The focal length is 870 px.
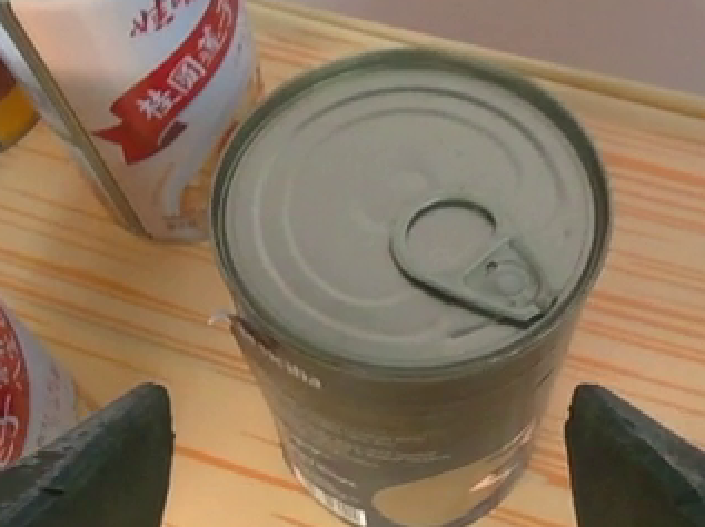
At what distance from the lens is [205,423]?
0.843ft

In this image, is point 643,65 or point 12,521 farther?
point 643,65

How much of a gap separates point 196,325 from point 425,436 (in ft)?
0.409

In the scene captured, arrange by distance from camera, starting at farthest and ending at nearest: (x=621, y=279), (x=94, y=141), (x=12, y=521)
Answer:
(x=621, y=279) → (x=94, y=141) → (x=12, y=521)

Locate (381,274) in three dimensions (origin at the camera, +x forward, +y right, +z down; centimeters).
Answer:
(15.5, 0.5, 0.2)

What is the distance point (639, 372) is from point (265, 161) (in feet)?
0.456

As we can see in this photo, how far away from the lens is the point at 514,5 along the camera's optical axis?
507mm

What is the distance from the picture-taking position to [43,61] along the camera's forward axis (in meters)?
0.209

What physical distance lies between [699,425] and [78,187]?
0.705 ft

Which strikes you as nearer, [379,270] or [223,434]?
[379,270]

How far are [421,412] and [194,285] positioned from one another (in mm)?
141

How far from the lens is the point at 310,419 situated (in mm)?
173

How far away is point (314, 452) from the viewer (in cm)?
19.3

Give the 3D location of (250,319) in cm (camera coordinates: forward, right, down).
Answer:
(15.5, -1.8, 1.0)

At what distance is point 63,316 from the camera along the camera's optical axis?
278mm

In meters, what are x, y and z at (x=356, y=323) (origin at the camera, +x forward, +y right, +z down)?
(0.150, 0.001, 0.010)

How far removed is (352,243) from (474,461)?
5.9cm

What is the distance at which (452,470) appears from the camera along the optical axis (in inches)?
7.26

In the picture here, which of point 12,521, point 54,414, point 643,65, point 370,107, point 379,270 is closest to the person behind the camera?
point 12,521

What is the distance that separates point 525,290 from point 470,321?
0.039 ft

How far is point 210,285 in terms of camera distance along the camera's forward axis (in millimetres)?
280

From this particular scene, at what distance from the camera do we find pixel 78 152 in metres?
0.249

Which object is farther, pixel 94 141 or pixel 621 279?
pixel 621 279
